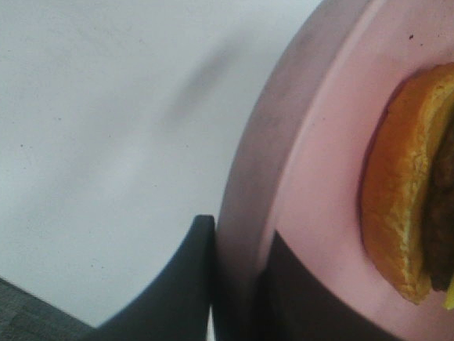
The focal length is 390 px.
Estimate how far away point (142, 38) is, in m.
0.235
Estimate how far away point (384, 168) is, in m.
0.144
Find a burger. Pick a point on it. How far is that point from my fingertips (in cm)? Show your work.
Where the fingertips would meet: at (227, 242), depth ≈ 12.0 cm
Burger: at (419, 206), depth ≈ 13.7 cm
Ahead = object depth − fingertip depth = 13.7 − 12.0 = 1.7 cm
Right of the fingertips ≈ 6.7 cm
Down from the fingertips ≈ -0.8 cm
Total distance = √(ahead² + right² + down²) = √(1.7² + 6.7² + (-0.8)²) = 7.0 cm
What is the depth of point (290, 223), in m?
0.129
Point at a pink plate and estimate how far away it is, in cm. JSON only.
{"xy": [391, 23], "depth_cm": 13.6}
